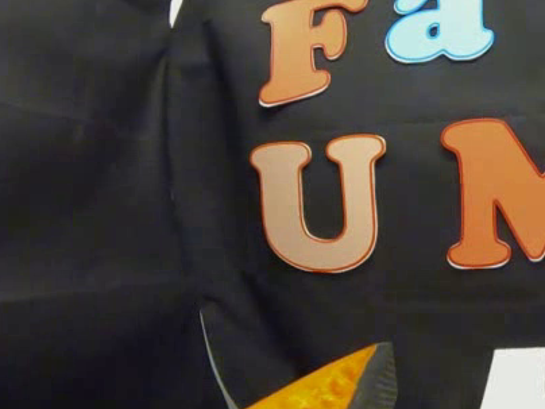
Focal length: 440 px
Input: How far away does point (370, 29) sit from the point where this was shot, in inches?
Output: 34.4 inches
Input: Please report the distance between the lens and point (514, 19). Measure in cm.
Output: 70.5 centimeters
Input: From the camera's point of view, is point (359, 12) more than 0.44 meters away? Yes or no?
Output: yes
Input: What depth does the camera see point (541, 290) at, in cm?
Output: 66.9 centimeters
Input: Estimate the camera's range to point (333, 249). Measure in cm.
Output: 88.1 centimeters
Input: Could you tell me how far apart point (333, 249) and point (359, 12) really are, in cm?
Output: 60.6 centimeters
